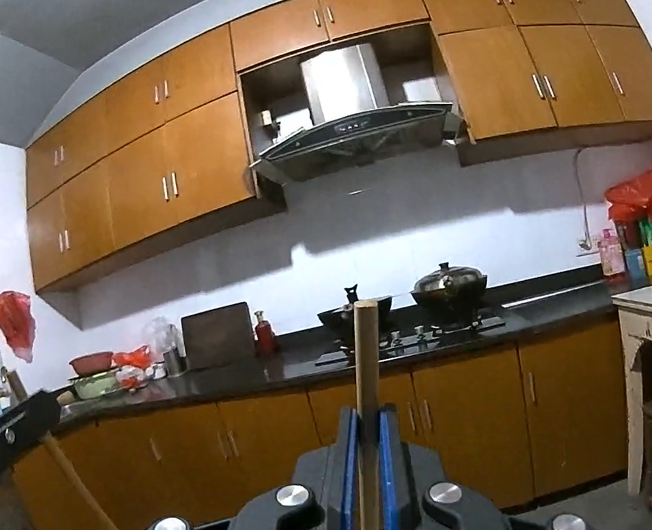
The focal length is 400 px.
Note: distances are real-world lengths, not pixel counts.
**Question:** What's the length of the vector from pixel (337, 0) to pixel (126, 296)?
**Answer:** 206 cm

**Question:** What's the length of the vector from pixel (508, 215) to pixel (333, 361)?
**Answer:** 111 cm

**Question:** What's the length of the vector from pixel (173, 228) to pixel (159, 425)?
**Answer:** 91 cm

